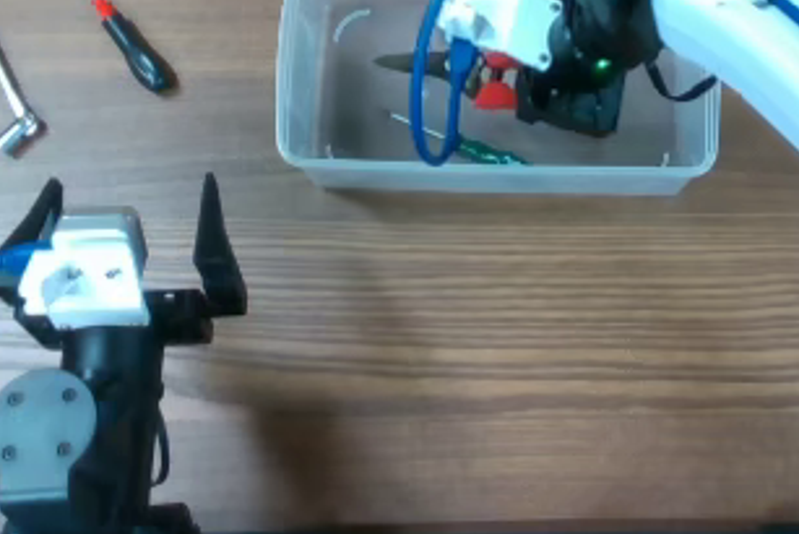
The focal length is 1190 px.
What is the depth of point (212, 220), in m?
0.722
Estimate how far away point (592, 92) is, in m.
0.780
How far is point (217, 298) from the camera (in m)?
0.727
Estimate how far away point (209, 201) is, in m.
0.734
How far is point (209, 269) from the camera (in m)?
0.703
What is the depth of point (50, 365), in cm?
59.8
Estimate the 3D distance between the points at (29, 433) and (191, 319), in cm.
13.3
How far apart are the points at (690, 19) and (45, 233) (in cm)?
42.6
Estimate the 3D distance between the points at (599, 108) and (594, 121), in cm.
1.1
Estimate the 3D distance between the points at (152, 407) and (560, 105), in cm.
31.0
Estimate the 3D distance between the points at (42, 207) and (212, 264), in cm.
12.0
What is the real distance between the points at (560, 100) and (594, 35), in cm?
6.1
